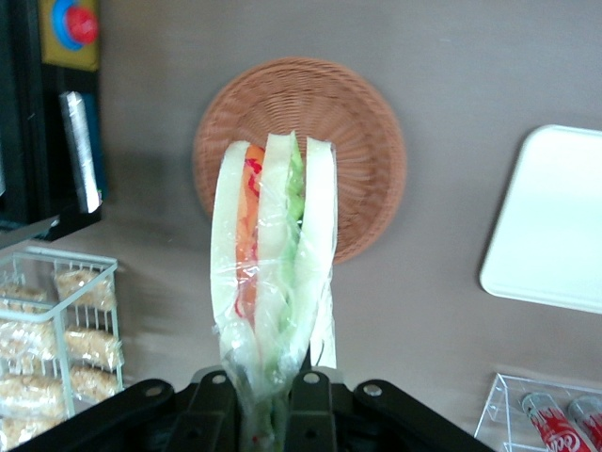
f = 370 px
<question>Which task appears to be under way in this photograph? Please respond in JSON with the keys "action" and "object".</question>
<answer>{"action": "holding and moving", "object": "wrapped sandwich"}</answer>
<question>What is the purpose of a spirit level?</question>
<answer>A spirit level is used to check whether a surface is perfectly horizontal or vertical.</answer>
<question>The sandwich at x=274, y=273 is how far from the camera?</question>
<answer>~12.8 cm</answer>
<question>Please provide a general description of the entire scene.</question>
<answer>A black gripper holds a plastic-wrapped sandwich above a grey surface, with a round brown wicker basket behind it. A white tray lies to the right, and wire baskets hold wrapped food on the left and red cans at the lower right. A black object with a red and blue button on a yellow panel is visible at the upper left.</answer>
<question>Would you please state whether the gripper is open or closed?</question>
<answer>The gripper is closed around an item.</answer>
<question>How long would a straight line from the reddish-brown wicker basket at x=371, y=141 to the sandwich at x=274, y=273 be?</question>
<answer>~42.4 cm</answer>
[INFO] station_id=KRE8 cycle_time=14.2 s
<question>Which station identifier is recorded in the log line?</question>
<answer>The recorded station identifier is KRE8.</answer>
